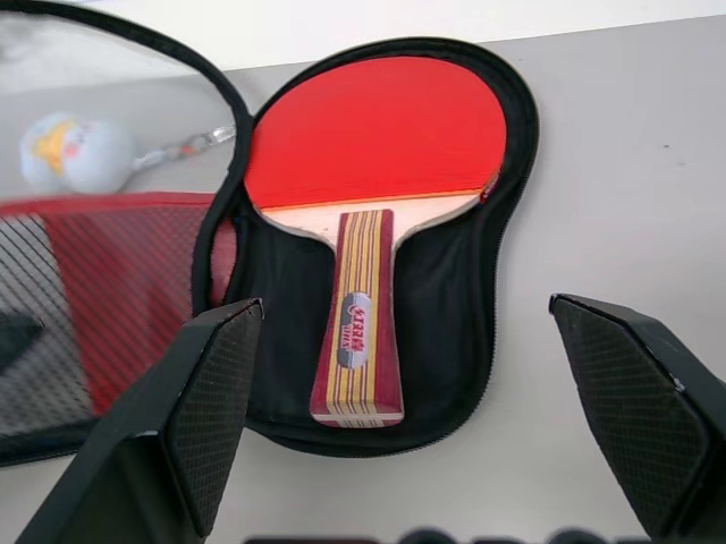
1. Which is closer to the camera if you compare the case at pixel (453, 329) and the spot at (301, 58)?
case at pixel (453, 329)
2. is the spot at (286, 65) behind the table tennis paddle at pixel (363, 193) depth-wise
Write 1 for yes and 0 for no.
1
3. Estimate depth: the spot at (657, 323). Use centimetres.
7.7
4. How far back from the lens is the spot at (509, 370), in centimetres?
18.5
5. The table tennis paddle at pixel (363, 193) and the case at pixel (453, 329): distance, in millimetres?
84
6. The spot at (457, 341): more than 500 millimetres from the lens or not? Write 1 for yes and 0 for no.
0
